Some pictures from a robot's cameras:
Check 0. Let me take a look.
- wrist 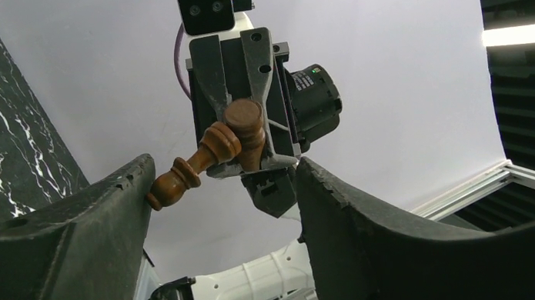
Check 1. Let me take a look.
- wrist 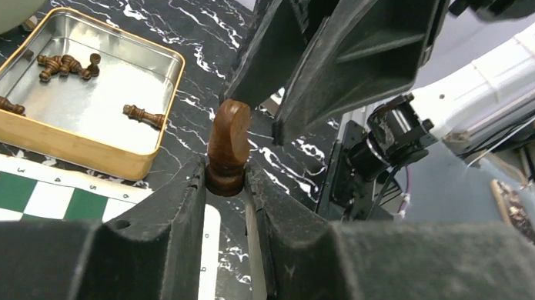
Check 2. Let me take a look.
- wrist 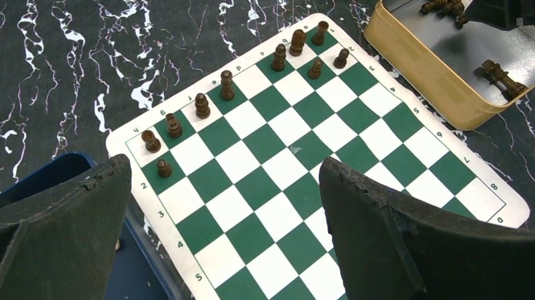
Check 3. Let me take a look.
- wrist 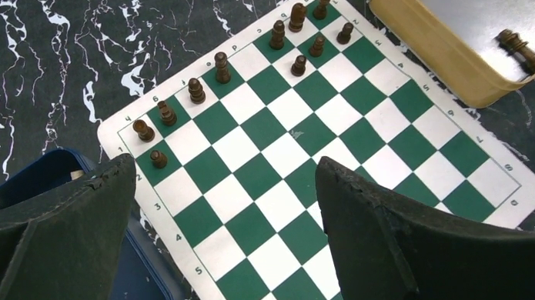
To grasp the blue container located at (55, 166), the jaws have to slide left.
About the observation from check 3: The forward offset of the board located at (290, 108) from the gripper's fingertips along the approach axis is 162mm.
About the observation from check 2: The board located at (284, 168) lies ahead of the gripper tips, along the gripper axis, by 113mm.
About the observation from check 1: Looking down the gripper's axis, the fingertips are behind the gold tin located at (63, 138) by 122mm.
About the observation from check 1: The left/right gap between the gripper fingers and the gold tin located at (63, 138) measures 167mm to the left.
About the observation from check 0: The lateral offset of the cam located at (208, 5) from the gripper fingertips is 14mm to the left.
